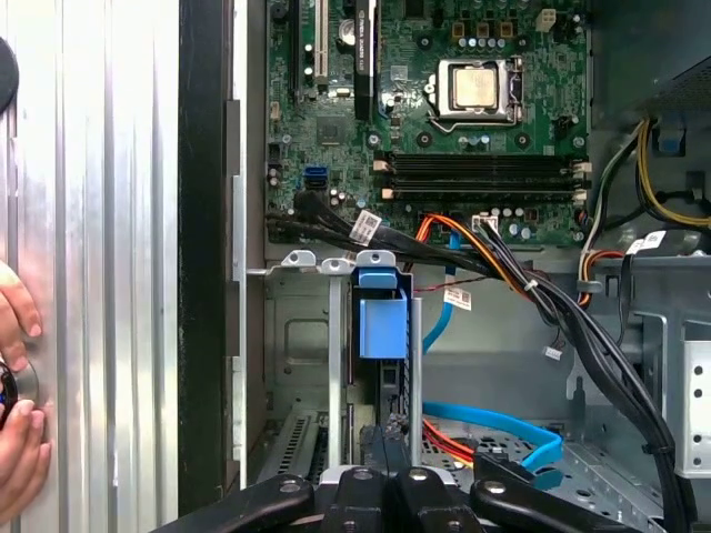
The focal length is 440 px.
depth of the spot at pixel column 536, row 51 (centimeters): 33.4
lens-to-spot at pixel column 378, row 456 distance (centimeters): 13.9
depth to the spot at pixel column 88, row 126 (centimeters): 35.1
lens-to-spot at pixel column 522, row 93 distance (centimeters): 33.2
